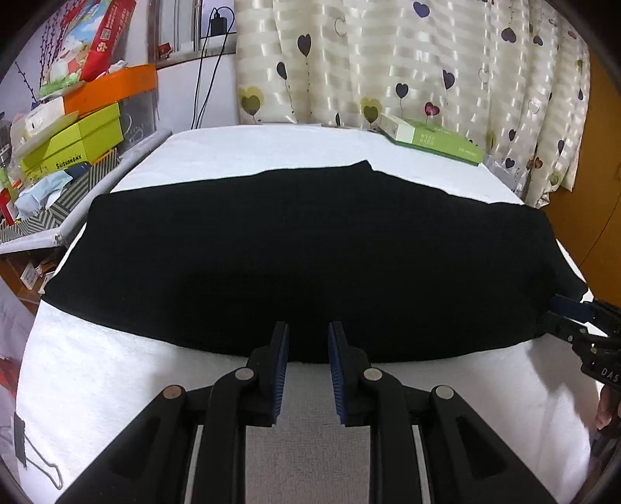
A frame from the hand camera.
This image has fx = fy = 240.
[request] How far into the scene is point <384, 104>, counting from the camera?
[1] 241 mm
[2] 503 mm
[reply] 2
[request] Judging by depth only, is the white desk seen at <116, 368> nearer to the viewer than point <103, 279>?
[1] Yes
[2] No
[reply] 1
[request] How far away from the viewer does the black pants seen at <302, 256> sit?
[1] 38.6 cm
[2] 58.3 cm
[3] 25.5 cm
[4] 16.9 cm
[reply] 4
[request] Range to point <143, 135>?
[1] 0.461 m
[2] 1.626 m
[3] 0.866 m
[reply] 1
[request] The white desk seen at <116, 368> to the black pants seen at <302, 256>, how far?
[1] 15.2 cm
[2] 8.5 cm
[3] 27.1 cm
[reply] 1
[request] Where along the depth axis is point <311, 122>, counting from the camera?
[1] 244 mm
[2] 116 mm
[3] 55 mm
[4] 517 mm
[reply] 4
